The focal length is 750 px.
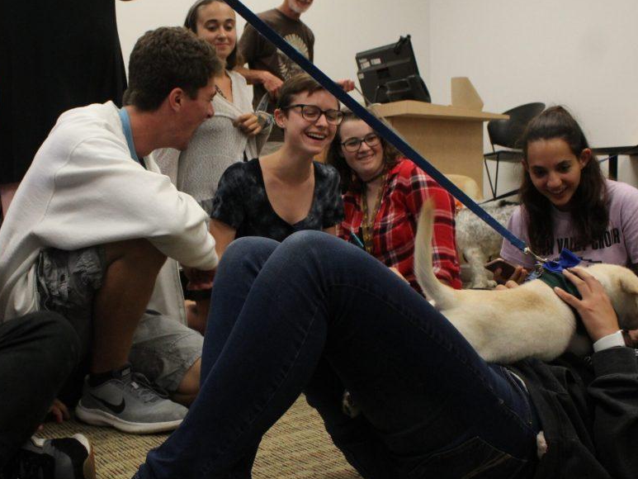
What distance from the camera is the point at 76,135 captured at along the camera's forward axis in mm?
1643

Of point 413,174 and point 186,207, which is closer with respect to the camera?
point 186,207

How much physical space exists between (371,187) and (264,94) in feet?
3.70

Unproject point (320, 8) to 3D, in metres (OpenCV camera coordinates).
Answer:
(0.01, -1.69, 5.60)

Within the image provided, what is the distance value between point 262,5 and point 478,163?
191 cm

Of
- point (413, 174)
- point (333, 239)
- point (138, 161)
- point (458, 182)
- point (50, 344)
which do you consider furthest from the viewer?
point (458, 182)

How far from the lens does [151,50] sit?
1873 mm

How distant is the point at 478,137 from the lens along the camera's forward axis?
445 centimetres

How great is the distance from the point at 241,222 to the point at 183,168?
0.40 metres

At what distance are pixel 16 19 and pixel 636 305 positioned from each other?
1632 millimetres

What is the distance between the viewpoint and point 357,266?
36.5 inches

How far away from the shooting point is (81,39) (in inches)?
78.3

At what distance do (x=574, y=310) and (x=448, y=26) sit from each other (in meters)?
5.36

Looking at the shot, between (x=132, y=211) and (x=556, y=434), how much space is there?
38.4 inches

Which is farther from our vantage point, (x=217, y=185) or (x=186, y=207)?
(x=217, y=185)

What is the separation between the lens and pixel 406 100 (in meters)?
4.14

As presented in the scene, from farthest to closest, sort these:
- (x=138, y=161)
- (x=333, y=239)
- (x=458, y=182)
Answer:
(x=458, y=182) → (x=138, y=161) → (x=333, y=239)

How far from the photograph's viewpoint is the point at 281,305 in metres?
0.89

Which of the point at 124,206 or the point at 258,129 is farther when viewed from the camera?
the point at 258,129

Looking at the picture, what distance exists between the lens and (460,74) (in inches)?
245

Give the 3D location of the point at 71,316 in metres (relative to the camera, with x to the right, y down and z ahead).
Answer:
(-0.55, 0.17, 1.64)

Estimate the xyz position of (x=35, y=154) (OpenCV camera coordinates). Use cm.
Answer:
(-72, -22, 187)

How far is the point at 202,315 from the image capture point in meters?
2.29
